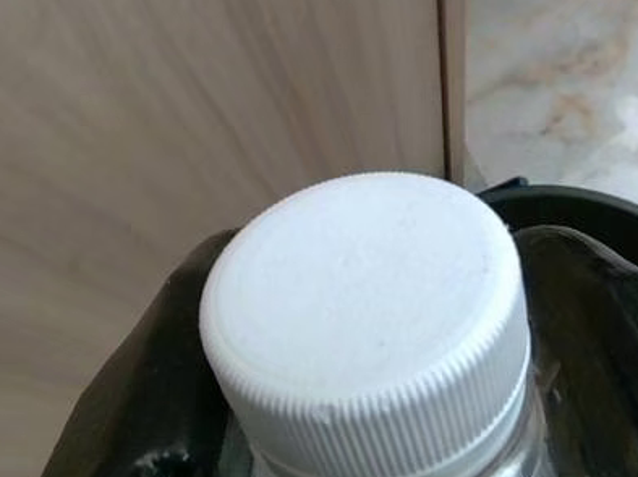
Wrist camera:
Between point (148, 55) and point (407, 96), how much farther out is the latter in millimeters? Format: JSON
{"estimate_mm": 193}
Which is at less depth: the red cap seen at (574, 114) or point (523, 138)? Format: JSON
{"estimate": null}
